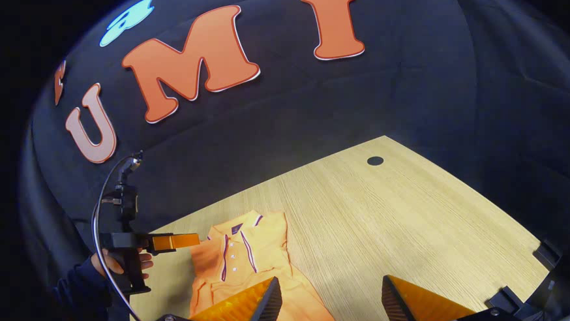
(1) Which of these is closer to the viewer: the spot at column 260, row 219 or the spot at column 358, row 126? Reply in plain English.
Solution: The spot at column 260, row 219 sits closer.
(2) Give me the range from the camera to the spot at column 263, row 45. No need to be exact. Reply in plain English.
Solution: Depth: 0.47 m.
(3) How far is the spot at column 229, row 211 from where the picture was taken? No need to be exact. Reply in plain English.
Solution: About 0.65 m from the camera.
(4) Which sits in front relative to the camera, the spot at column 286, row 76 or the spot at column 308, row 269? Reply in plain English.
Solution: It looks like the spot at column 308, row 269 is nearer.
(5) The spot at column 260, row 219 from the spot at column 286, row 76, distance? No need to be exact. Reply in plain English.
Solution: Somewhere around 0.45 m.
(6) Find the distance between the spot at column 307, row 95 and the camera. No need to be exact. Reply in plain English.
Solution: I'd estimate 0.59 m.
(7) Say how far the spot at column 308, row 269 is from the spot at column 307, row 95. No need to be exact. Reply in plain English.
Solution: I get 0.51 m.
